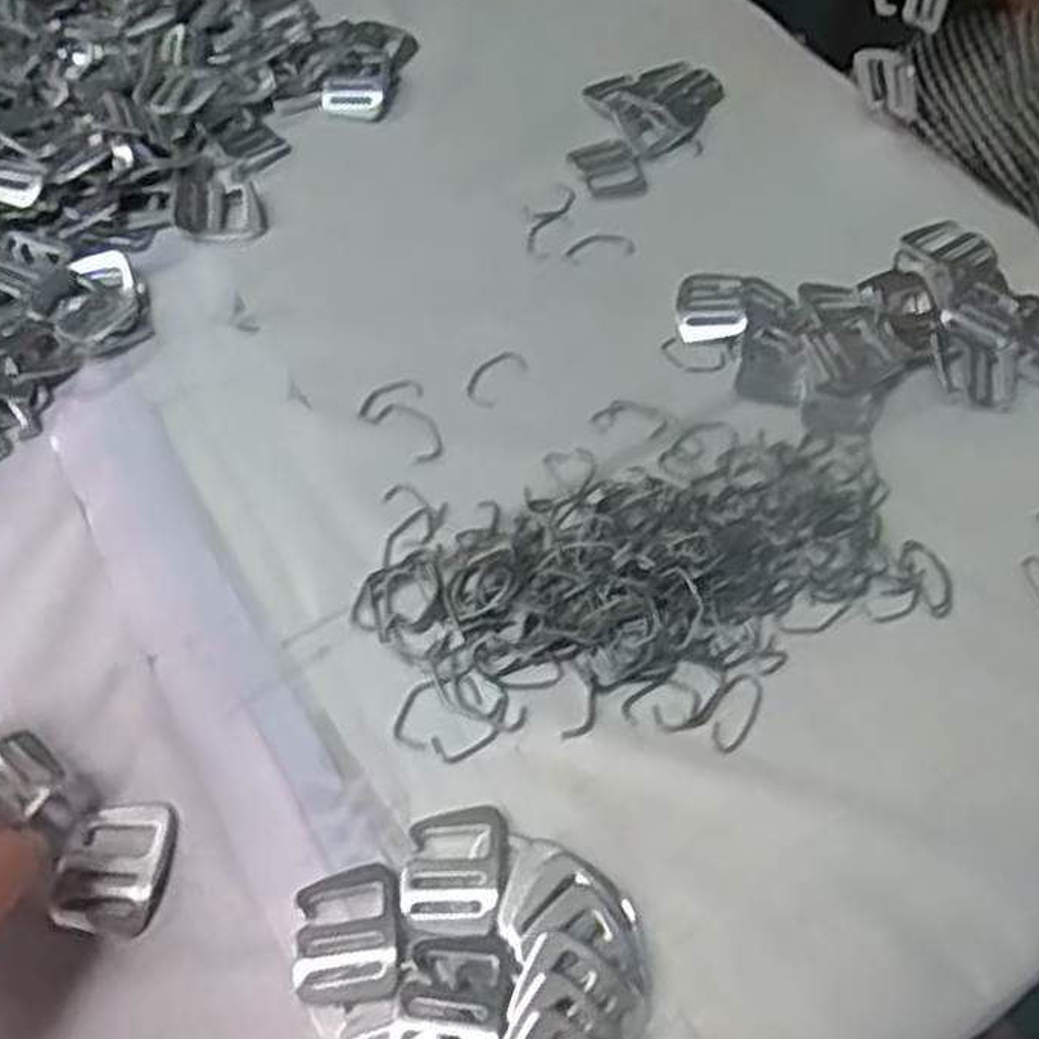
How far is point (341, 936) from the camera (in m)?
0.385
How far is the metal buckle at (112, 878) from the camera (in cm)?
40.2
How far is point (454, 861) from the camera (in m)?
0.402
